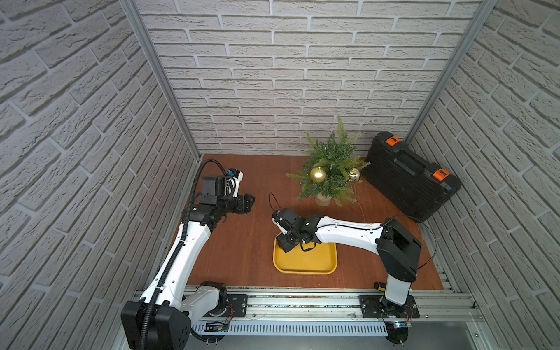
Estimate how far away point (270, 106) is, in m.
1.031
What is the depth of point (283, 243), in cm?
75.7
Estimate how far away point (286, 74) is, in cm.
90.5
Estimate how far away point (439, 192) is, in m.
0.781
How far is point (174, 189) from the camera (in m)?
1.050
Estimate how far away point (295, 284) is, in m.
0.806
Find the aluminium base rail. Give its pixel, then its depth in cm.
(239, 306), 75.1 cm
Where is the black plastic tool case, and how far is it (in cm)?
(417, 187), 86.3 cm
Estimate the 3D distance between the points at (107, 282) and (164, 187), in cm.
40.8
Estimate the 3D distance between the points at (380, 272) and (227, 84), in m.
1.021
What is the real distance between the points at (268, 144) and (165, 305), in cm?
93.2
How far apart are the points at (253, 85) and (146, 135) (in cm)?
48.4
